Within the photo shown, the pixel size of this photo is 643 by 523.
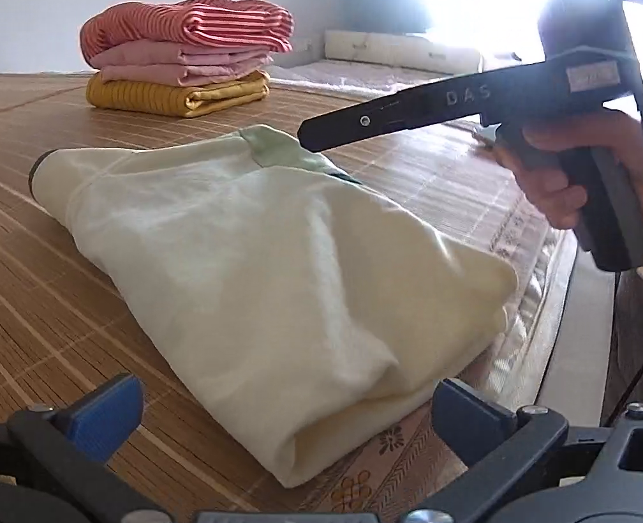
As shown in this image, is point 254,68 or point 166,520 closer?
point 166,520

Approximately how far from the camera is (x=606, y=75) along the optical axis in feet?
0.65

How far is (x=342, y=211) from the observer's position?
0.22m

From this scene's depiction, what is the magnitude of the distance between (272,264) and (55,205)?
0.594 ft

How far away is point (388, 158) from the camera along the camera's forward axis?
1.553 feet

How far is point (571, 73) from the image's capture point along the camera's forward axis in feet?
0.67

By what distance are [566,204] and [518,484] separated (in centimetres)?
22.6

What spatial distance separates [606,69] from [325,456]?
22.5 centimetres

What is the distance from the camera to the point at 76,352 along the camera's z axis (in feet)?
0.69

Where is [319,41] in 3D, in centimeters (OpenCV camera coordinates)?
(0.6, -145.1, 290.0)

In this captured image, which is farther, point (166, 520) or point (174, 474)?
point (174, 474)

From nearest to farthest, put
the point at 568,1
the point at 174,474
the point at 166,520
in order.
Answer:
the point at 166,520 → the point at 174,474 → the point at 568,1

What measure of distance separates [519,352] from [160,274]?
18.7cm

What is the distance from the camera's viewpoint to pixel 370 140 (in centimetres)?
51.7

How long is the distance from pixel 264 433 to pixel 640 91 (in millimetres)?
244

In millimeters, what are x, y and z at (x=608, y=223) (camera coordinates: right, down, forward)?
(173, -23, 247)

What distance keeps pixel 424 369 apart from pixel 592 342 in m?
0.14

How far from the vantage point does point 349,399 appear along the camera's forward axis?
0.523 feet

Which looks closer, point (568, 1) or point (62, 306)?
point (568, 1)

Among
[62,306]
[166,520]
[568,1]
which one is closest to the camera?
[166,520]

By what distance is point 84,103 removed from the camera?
0.68 meters

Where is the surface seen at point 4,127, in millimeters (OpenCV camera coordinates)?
(-480, -209, 587)

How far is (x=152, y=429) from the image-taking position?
6.96 inches
